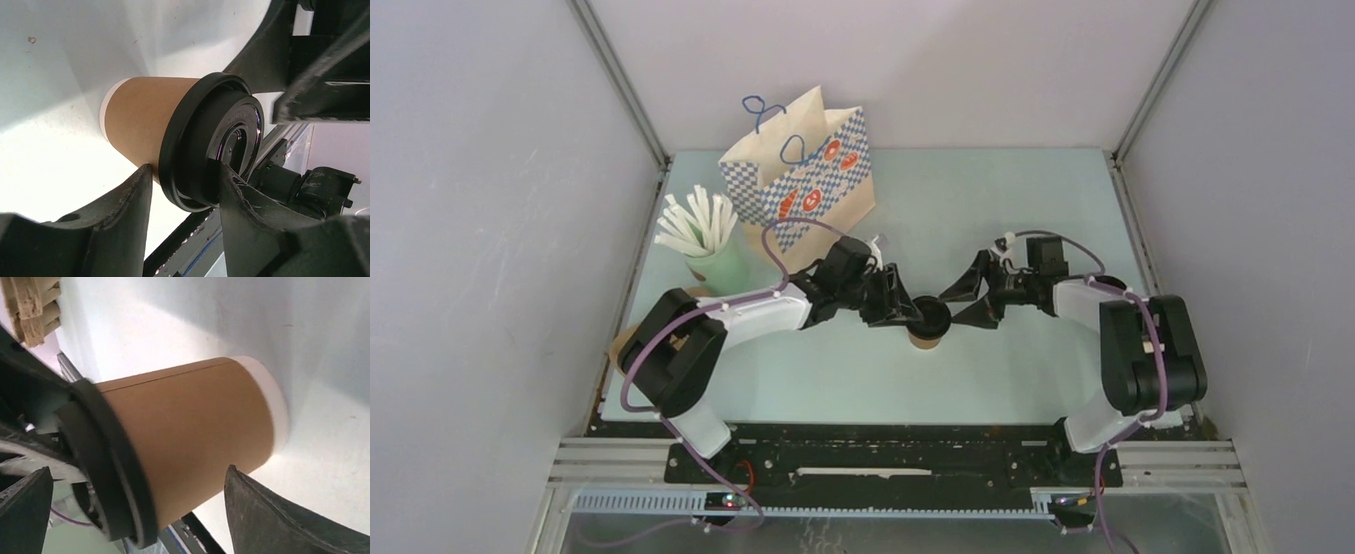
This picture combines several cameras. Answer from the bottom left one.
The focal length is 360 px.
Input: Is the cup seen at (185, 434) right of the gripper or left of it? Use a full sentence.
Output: Relative to my fingers, the cup seen at (185, 434) is on my right.
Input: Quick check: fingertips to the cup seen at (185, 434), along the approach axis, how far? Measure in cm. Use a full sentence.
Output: Projected onto the approach axis, the distance from the fingertips to the cup seen at (185, 434) comes to 2.1 cm.
